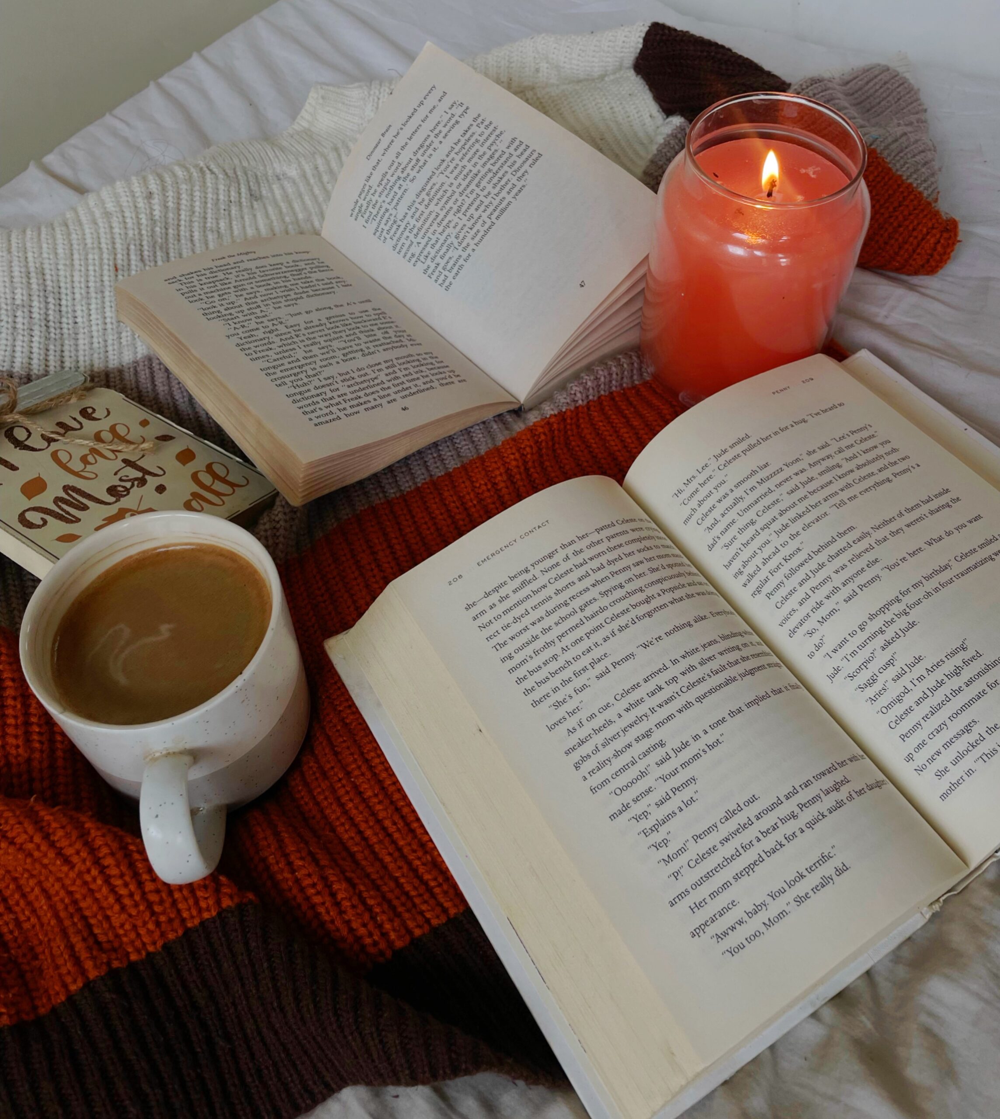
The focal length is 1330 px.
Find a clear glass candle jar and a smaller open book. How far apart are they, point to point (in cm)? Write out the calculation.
Clear glass candle jar: at (752, 241), depth: about 46.0 cm
Smaller open book: at (408, 286), depth: about 55.7 cm
Gap across the image: about 12.5 cm
Depth gap = 55.7 - 46.0 = 9.7 cm
Distance = sqrt(gap across the image^2 + depth gap^2) = sqrt(12.5^2 + 9.7^2) = 15.8 cm
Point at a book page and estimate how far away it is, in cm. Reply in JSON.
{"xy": [673, 755], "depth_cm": 38.4}
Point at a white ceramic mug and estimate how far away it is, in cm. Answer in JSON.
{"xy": [196, 736], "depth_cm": 37.4}
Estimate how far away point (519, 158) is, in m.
0.545
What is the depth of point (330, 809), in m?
0.428
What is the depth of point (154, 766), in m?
0.369
